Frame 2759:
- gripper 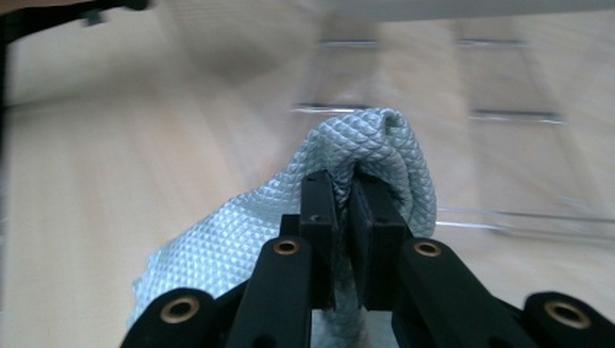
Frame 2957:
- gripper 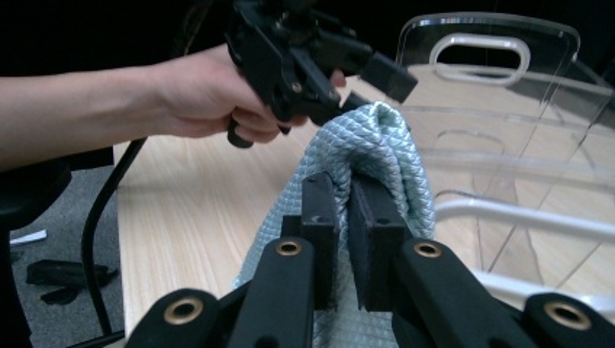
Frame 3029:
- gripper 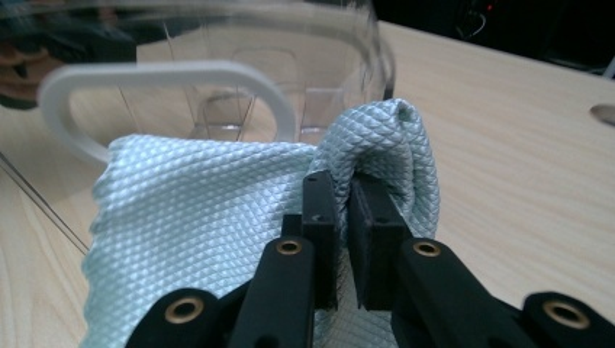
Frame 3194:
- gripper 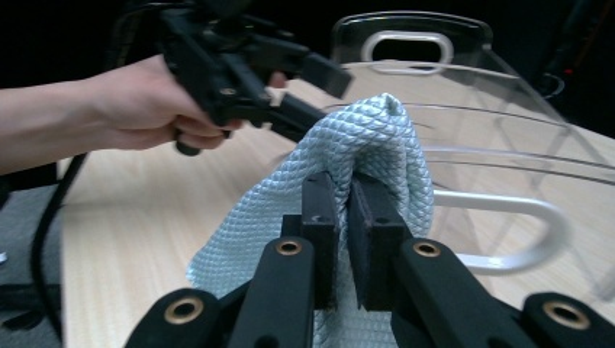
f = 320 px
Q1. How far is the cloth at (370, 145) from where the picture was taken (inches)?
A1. 3.5 inches

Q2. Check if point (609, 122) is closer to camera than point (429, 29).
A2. No

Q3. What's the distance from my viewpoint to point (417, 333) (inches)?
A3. 2.5 inches

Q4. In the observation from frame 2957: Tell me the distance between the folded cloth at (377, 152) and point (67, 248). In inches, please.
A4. 49.5 inches

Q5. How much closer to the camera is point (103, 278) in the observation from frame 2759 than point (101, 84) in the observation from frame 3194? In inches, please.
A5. 2.9 inches

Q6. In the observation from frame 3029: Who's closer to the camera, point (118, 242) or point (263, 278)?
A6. Point (263, 278)

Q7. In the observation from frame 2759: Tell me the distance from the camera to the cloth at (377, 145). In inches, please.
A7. 3.6 inches

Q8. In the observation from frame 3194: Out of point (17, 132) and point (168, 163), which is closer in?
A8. Point (17, 132)

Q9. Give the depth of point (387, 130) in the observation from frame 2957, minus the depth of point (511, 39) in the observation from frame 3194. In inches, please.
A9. -53.7 inches

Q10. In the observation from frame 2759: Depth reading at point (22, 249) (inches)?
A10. 6.1 inches

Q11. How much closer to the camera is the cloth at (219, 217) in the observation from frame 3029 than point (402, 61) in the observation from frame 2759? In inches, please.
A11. 4.0 inches

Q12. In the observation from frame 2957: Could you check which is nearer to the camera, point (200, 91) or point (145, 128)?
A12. Point (200, 91)

